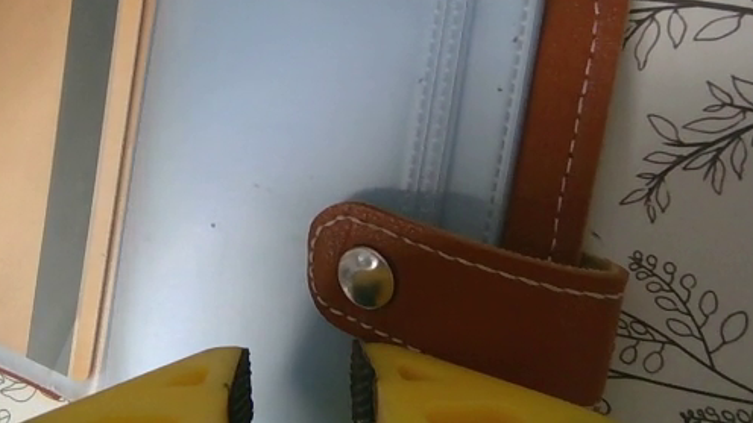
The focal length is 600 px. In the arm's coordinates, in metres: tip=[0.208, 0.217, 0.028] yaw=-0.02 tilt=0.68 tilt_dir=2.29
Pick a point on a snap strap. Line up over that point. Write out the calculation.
Snap strap: pixel (457, 291)
Where the gripper would land: (319, 360)
Error right in the image ≈ 0.026 m
Error up in the image ≈ 0.016 m
Image right, in the arm's axes = (cos(yaw), sin(yaw)) = (cos(-0.02), sin(-0.02)) = (1.000, -0.020)
Image up, in the arm's axes = (-sin(yaw), cos(yaw)) = (0.020, 1.000)
Move = error right · image right + error up · image up = 0.026 · (1.000, -0.020) + 0.016 · (0.020, 1.000) = (0.026, 0.015) m
New position = tip + move = (0.208, 0.217) + (0.026, 0.015) = (0.234, 0.232) m
Length of the move = √(0.026² + 0.015²) = 0.030 m
Lined up before moving (within 0.02 m)? 0.030 ≥ 0.02, so no
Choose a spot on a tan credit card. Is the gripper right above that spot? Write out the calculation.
Tan credit card: pixel (49, 179)
Where the gripper would land: (319, 360)
Error right in the image ≈ -0.066 m
Error up in the image ≈ 0.031 m
Image right, in the arm's axes = (cos(yaw), sin(yaw)) = (cos(-0.02), sin(-0.02)) = (1.000, -0.020)
Image up, in the arm's axes = (-sin(yaw), cos(yaw)) = (0.020, 1.000)
Move = error right · image right + error up · image up = -0.066 · (1.000, -0.020) + 0.031 · (0.020, 1.000) = (-0.065, 0.032) m
New position = tip + move = (0.208, 0.217) + (-0.065, 0.032) = (0.143, 0.249) m
Length of the move = √((-0.065)² + 0.032²) = 0.072 m
Lined up (within 0.02 m)? 0.072 ≥ 0.02, so no
